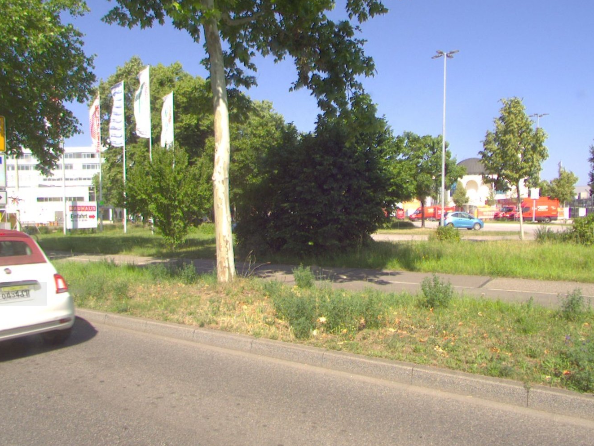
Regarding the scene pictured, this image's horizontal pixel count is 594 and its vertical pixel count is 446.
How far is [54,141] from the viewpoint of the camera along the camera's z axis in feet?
61.2

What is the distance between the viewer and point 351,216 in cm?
1548

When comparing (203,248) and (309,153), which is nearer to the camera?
(309,153)

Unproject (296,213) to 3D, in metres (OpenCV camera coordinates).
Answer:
(-0.02, -0.30, 14.45)

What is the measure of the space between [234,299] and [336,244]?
7.64m

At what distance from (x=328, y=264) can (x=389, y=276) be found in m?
2.90

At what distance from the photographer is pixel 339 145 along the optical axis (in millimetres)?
14191

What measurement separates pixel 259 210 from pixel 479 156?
36.6 ft

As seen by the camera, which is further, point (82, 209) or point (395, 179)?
point (82, 209)

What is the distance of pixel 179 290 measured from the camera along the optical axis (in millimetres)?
8831

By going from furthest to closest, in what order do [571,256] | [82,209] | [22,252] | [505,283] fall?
1. [82,209]
2. [571,256]
3. [505,283]
4. [22,252]

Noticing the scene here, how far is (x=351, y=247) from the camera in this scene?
50.7 feet

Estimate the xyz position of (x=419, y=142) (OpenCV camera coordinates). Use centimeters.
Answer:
(985, -621, 3539)

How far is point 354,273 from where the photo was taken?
12.2m

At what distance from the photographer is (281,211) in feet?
55.3

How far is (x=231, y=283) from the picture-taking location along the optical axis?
820 cm

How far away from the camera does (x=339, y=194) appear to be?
13.9 meters

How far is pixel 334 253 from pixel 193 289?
6955 millimetres

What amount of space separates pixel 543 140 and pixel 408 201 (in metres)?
7.65

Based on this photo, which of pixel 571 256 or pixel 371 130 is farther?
pixel 571 256

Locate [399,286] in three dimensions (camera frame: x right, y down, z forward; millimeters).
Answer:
(2332, 1388, 10011)

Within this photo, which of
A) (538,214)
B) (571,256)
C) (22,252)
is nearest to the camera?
(22,252)

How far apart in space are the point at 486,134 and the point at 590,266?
10.1 meters
